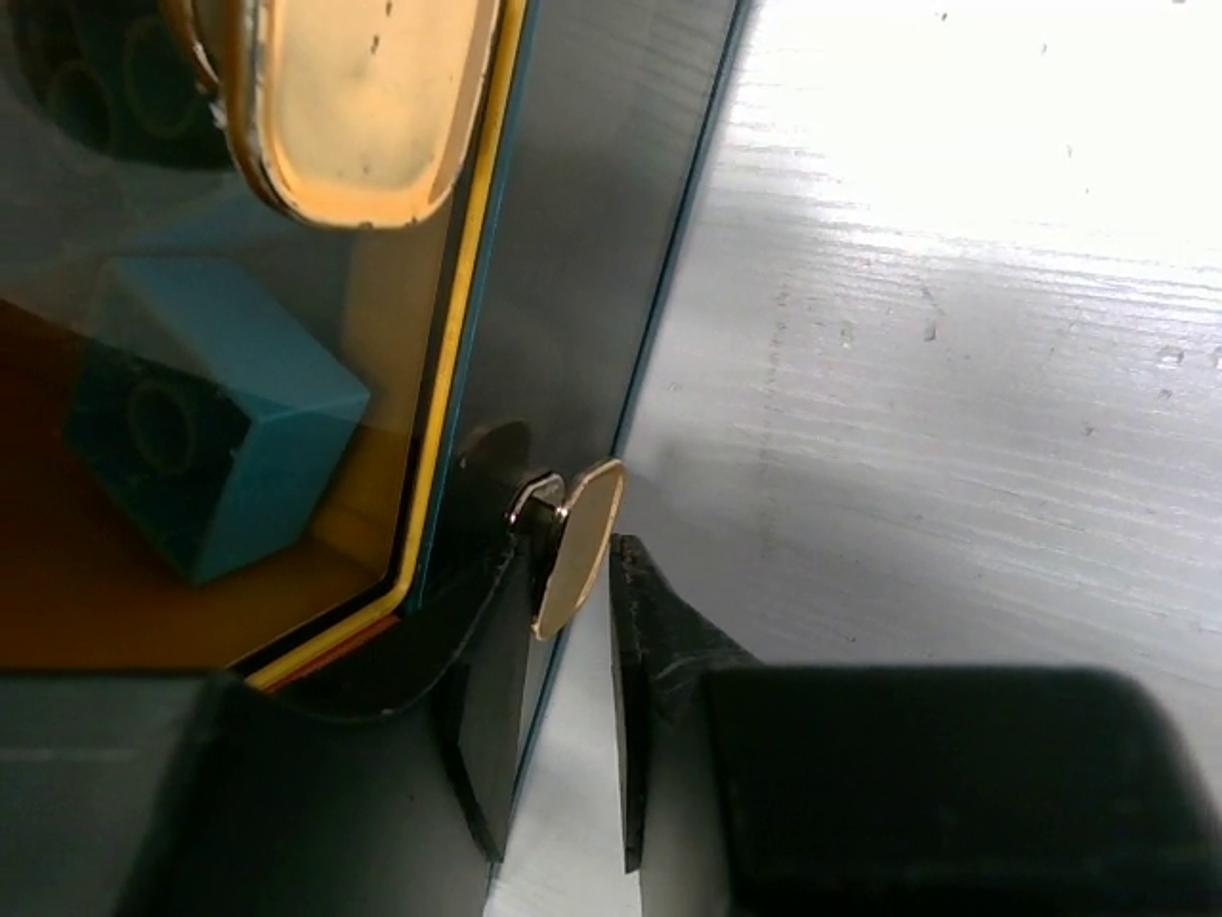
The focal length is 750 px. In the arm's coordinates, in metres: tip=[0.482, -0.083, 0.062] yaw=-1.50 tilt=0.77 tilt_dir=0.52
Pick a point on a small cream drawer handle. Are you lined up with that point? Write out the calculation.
Small cream drawer handle: pixel (579, 526)
Spot straight below the gripper: (569, 550)
Error right in the picture ~ 0.000 m
Error up in the picture ~ 0.003 m
Picture right, in the arm's axes = (cos(yaw), sin(yaw)) = (cos(-1.50), sin(-1.50)) = (0.071, -0.997)
Picture up, in the arm's axes = (-sin(yaw), cos(yaw)) = (0.997, 0.071)
Move = error right * picture right + error up * picture up = 0.000 * (0.071, -0.997) + 0.003 * (0.997, 0.071) = (0.003, 0.000) m
New position = tip + move = (0.482, -0.083) + (0.003, 0.000) = (0.485, -0.083) m
Distance to move = sqrt(0.003**2 + 0.000**2) = 0.003 m
Lined up (within 0.02 m)? 0.003 < 0.02, so yes
